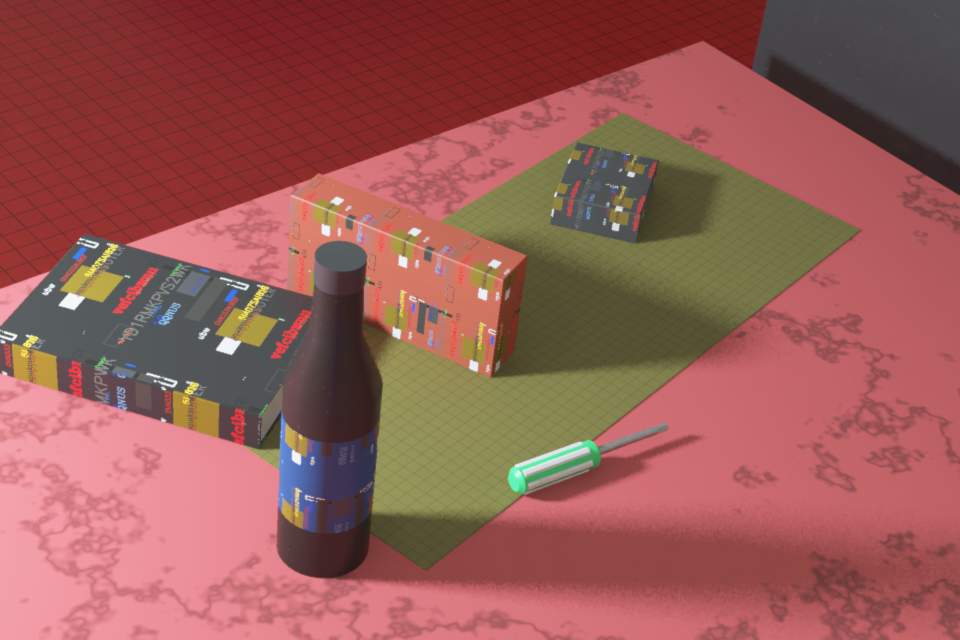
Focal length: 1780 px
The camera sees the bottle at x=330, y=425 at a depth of 1.05 m.
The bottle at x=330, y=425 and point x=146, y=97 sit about 2.05 m from each other.
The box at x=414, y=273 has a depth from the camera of 1.28 m.
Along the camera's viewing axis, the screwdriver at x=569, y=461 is 1.21 m out.
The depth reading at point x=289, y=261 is 1.34 m.
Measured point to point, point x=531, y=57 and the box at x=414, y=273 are 2.00 m apart.
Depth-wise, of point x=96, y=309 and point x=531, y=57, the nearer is point x=96, y=309.
